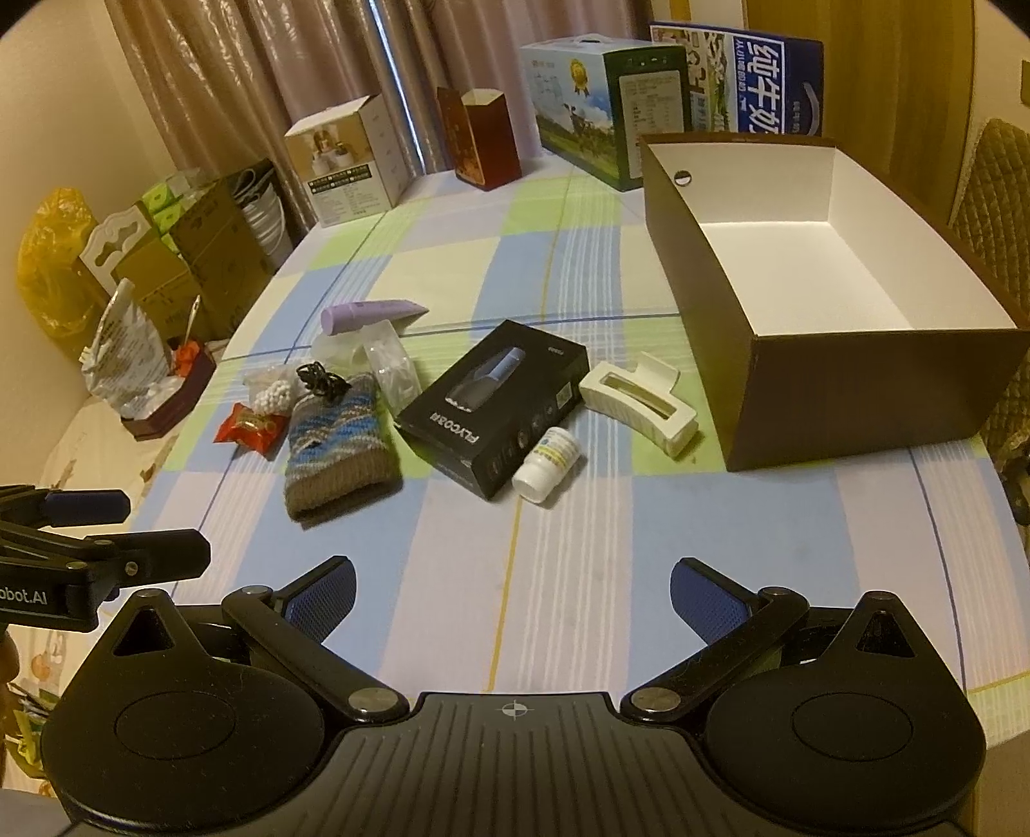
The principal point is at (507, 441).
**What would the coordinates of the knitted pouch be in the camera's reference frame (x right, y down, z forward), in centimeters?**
[-12.8, -0.2, 34.6]

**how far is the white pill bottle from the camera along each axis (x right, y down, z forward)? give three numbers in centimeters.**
[2.1, 1.2, 30.4]

